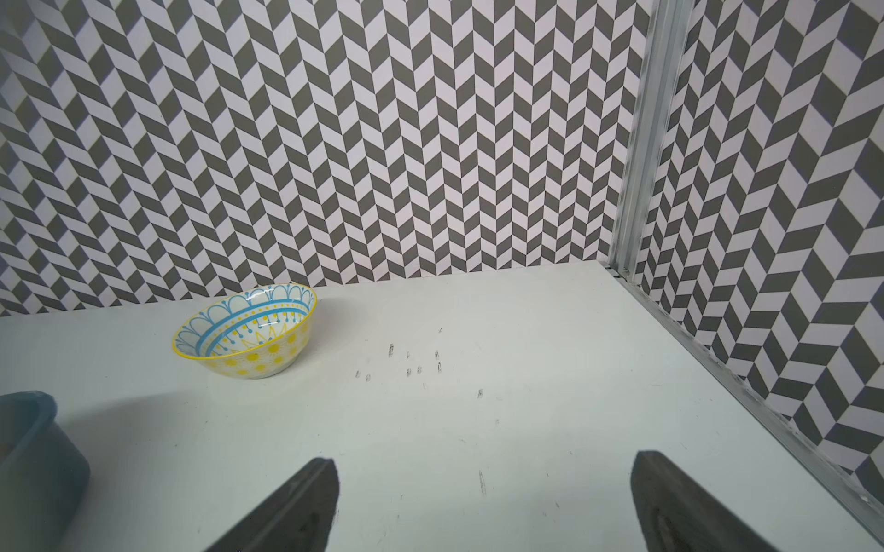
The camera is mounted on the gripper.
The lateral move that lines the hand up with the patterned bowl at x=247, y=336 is 24.2cm to the left.
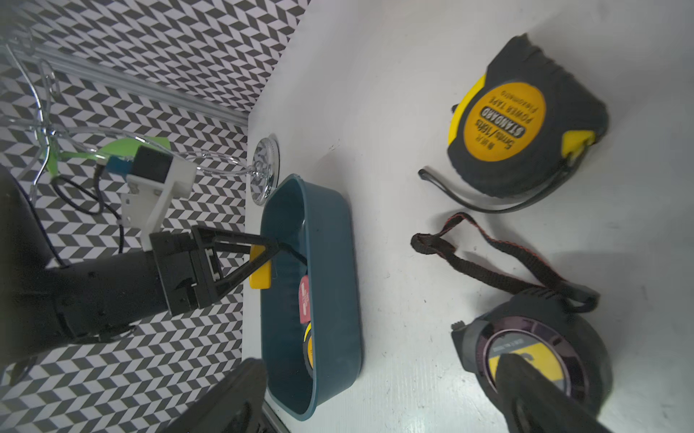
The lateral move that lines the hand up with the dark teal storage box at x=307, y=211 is 5.6cm to the left.
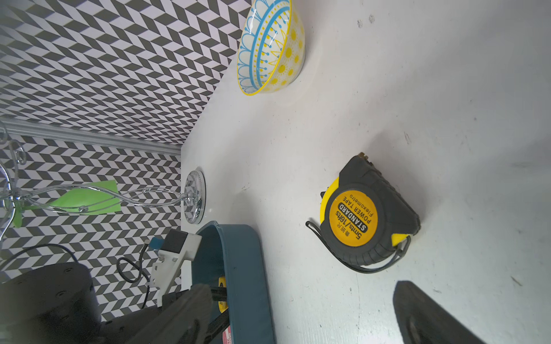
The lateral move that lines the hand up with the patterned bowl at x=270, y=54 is 2.7cm to the left.
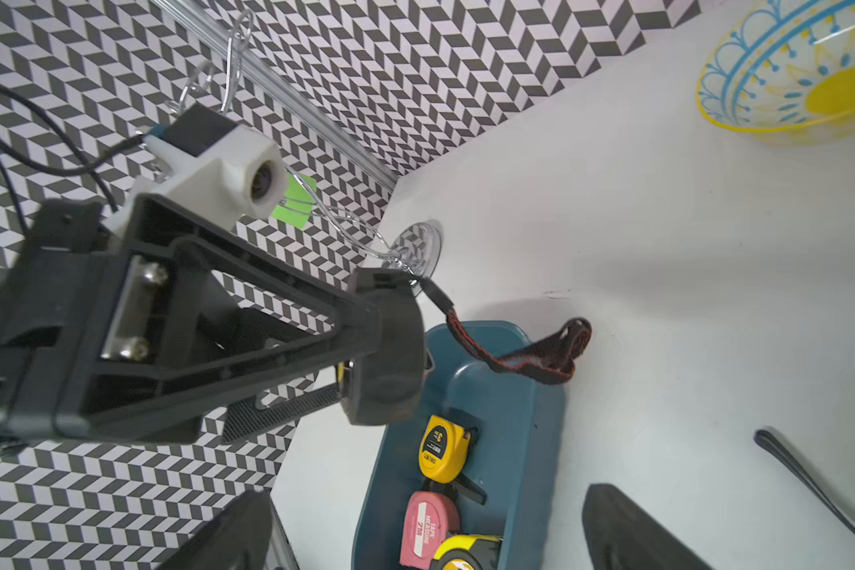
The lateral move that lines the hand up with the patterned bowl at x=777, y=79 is 25.5cm to the right.
